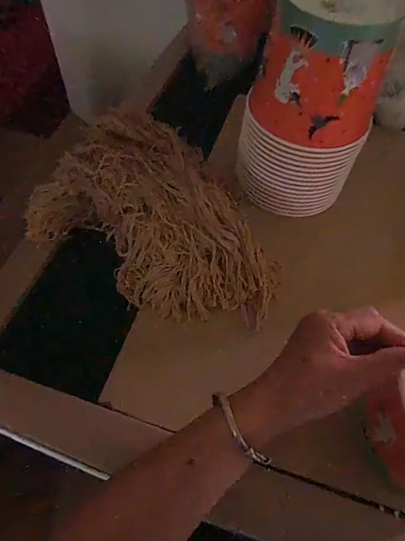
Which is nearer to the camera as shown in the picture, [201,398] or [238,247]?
[201,398]

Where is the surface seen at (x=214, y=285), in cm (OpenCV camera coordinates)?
(1.4, 1.9, 46.9)

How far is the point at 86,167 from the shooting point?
0.523m

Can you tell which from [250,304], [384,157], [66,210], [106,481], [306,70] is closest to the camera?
[106,481]

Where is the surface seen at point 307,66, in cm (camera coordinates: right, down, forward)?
(10.9, -21.1, 40.0)

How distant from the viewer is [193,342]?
1.473ft

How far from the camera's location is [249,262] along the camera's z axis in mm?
478

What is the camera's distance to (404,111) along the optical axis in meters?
0.665

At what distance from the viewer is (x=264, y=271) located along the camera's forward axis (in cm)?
48.2

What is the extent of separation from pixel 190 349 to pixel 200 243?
0.127 metres

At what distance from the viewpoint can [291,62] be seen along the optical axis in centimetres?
40.7

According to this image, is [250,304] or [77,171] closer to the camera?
[250,304]

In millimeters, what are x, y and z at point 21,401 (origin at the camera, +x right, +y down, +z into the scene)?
(-180, 130, 384)

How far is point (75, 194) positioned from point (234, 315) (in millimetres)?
271

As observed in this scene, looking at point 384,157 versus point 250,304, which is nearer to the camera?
point 250,304

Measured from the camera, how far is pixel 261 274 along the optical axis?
0.477 m

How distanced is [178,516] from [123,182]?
14.71 inches

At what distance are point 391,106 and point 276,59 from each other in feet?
1.182

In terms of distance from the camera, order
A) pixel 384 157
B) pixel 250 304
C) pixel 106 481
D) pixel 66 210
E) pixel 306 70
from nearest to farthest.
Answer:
1. pixel 106 481
2. pixel 306 70
3. pixel 250 304
4. pixel 66 210
5. pixel 384 157

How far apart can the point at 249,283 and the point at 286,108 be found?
0.208m

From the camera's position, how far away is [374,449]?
394 mm

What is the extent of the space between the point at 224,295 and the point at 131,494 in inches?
8.99

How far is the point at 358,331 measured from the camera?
297 mm
